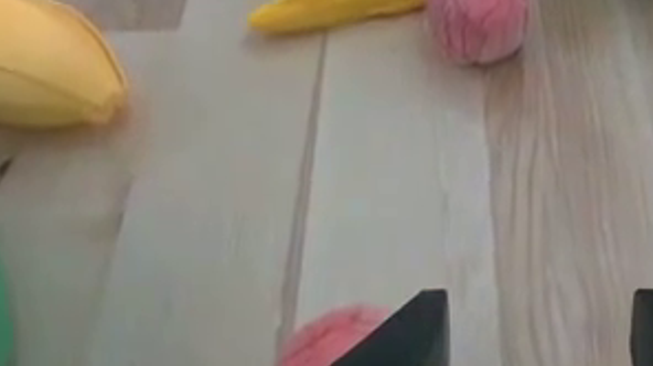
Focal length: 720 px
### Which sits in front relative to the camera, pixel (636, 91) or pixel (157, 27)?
pixel (636, 91)

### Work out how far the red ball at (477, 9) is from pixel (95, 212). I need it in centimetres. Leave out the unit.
11

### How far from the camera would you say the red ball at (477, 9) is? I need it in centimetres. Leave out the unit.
18

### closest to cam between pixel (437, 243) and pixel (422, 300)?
pixel (422, 300)

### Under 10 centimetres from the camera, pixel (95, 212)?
no

